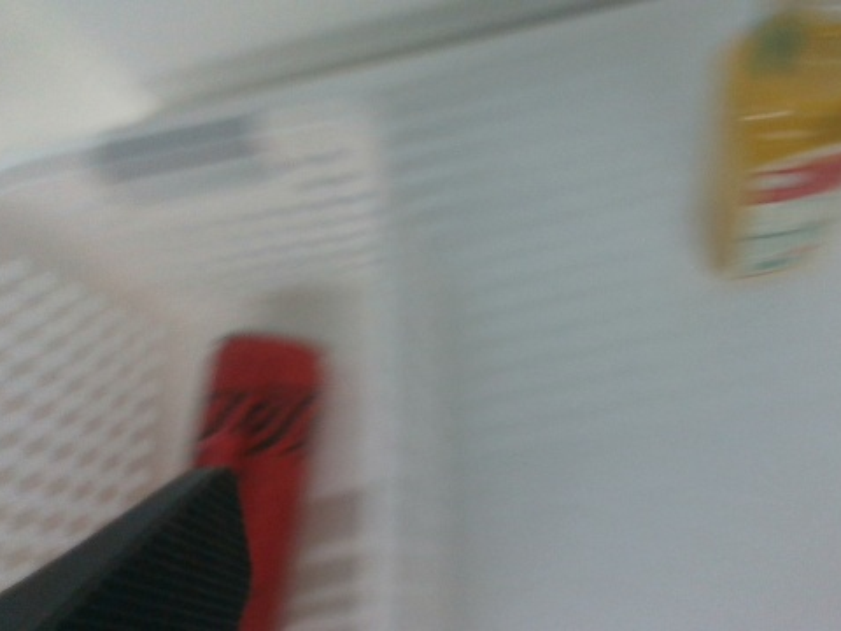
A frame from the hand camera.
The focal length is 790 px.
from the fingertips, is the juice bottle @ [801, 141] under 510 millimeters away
Yes.

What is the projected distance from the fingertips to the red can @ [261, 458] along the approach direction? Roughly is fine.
22 centimeters.

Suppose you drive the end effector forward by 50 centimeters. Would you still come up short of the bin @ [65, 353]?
No.

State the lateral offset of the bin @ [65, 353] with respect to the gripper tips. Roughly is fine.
21 centimeters to the left.

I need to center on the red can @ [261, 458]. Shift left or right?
Left.

